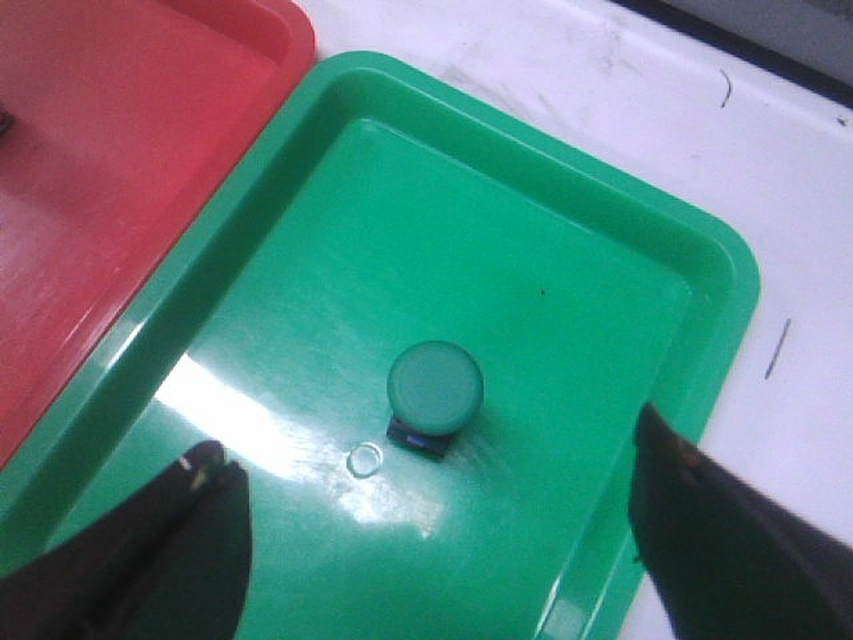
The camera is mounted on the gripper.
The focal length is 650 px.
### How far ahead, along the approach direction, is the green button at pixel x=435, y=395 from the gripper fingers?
~12.6 cm.

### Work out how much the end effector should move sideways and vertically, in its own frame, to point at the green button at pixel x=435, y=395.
0.1 cm right, 5.1 cm down.

